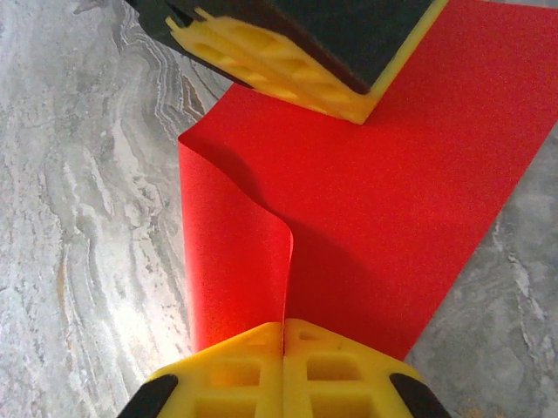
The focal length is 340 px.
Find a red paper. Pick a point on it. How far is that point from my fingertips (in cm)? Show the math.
Where the fingertips would meet: at (283, 338), depth ≈ 9.3 cm
Red paper: at (388, 202), depth ≈ 10.1 cm
Forward = object depth - fingertip depth = 10.1 - 9.3 = 0.8 cm
Right of the fingertips ≈ 3.1 cm
Down from the fingertips ≈ -3.7 cm
Total distance = sqrt(forward^2 + right^2 + down^2) = sqrt(0.8^2 + 3.1^2 + (-3.7)^2) = 4.9 cm
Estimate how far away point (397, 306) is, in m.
0.09
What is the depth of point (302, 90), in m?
0.09
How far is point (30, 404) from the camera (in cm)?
10.9
